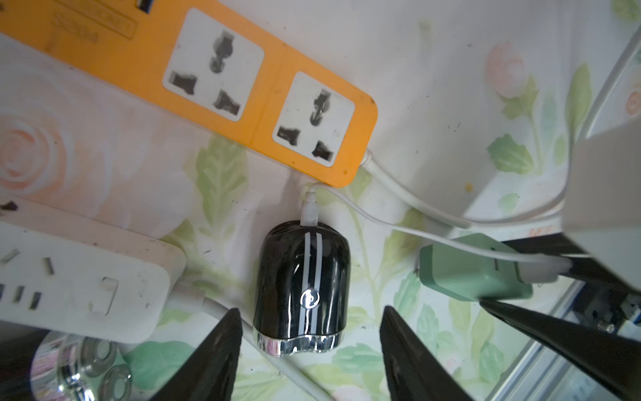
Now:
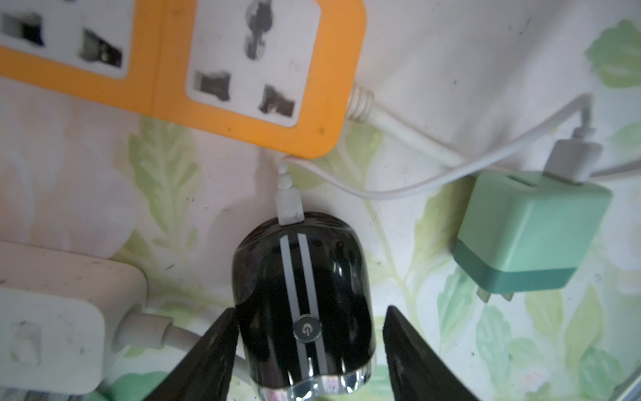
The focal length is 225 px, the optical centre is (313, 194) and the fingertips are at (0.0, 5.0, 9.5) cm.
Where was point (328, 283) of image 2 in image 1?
[330, 269]
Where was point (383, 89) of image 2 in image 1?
[376, 150]
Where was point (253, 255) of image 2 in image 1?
[279, 244]
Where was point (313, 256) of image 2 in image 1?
[324, 249]
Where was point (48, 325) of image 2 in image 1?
[125, 282]
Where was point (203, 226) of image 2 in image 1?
[239, 222]
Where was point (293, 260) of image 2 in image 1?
[311, 250]
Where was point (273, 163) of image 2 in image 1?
[298, 184]
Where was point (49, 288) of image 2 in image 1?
[131, 253]
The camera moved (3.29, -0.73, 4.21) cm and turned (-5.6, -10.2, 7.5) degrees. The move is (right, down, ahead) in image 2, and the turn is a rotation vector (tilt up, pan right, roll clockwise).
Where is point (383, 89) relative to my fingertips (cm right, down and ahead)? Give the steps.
Match in image 1: (376, 150)
Lens distortion: small
Corrected for the turn = (376, 150) rotated by (5.6, 10.2, -7.5) degrees = (416, 111)
Parallax in x = 416 - 383 = 33 px
Pixels from centre = 416 - 313 = 103 px
Depth = (focal length * move right - pixels from centre * move ahead) / parallax = (225 * 3.29 - 103 * 4.21) / 33 = (740.25 - 433.63) / 33 = 306.62 / 33 = 9.3 cm
Right of the camera ≈ 2.9 cm
Down from the camera ≈ -4.0 cm
From the fingertips = (right, down, depth) - fingertips = (2.9, -4.0, 9.3) - (0.0, 5.0, 9.5) = (2.9, -9.0, -0.2) cm
Between the fingers? no
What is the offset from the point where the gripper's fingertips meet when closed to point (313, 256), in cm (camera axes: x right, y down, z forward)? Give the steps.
Match in image 1: (324, 249)
Lens distortion: small
Corrected for the turn = (324, 249) rotated by (5.6, 10.2, -7.5) degrees = (370, 223)
Parallax in x = 370 - 313 = 57 px
Pixels from centre = 370 - 313 = 57 px
Depth = (focal length * move right - pixels from centre * move ahead) / parallax = (225 * 3.29 - 57 * 4.21) / 57 = (740.25 - 239.97) / 57 = 500.28 / 57 = 8.8 cm
Right of the camera = (x - centre x) * depth / focal length = (313 - 313) * 8.8 / 225 = 0.0 cm
Down from the camera = (y - centre y) * depth / focal length = (256 - 194) * 8.8 / 225 = 2.4 cm
From the fingertips = (right, down, depth) - fingertips = (0.0, 2.4, 8.8) - (0.0, 5.0, 9.5) = (0.0, -2.6, -0.7) cm
Between the fingers? no
